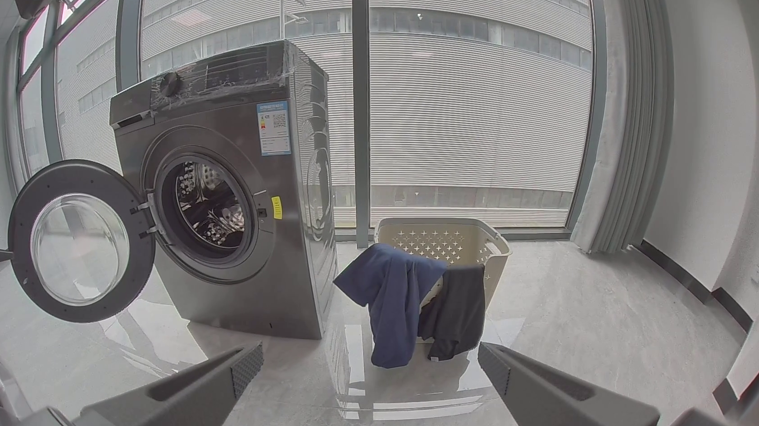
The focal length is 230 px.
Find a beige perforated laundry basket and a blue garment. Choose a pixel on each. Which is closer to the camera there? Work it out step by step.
Beige perforated laundry basket: pixel (455, 240), depth ≈ 80.5 cm
Blue garment: pixel (386, 279), depth ≈ 54.9 cm
Compare the depths: 54.9 < 80.5
Answer: blue garment
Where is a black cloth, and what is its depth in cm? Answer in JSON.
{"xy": [452, 317], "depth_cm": 58.2}
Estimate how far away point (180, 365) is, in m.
0.581
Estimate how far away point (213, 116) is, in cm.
43.0
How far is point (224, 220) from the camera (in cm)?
85.3
